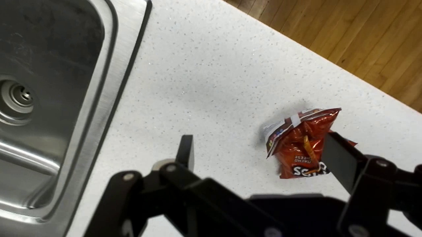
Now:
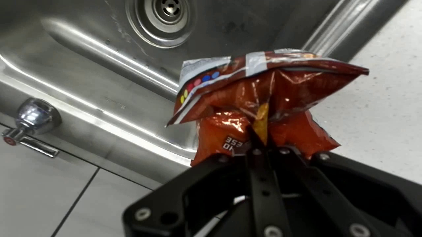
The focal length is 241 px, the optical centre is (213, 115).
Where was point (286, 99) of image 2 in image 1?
moved
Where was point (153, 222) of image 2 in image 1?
on the gripper
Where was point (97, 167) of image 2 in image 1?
out of view
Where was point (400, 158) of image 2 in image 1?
hidden
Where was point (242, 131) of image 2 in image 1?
moved
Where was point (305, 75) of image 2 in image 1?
moved
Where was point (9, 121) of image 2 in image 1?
out of view
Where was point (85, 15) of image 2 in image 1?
out of view
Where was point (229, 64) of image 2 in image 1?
moved
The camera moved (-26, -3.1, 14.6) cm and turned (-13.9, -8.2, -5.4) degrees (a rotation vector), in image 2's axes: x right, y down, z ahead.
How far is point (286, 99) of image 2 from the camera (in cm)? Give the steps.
In image 1: it moved, so can't triangulate
Estimated depth ≈ 13.2 cm
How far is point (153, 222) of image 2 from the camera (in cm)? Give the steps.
In image 1: it moves with the camera, so can't triangulate
Estimated depth ≈ 8.0 cm
